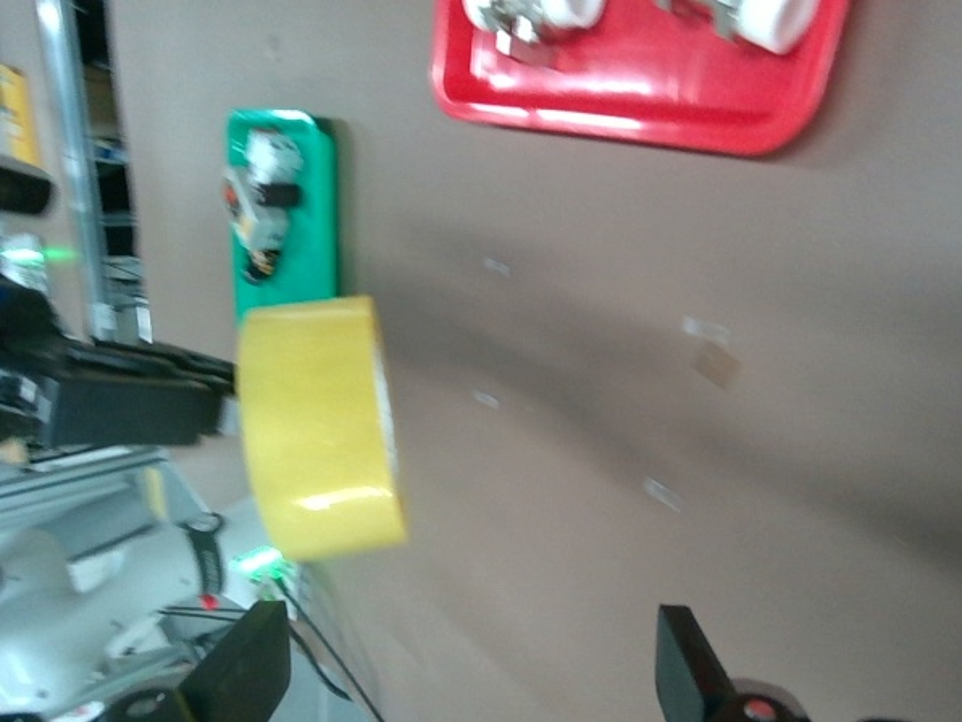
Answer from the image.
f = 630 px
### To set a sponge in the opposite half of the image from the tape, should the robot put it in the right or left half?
right

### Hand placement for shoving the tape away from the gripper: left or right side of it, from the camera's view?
right

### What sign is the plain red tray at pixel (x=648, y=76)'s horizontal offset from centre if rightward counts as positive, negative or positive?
positive

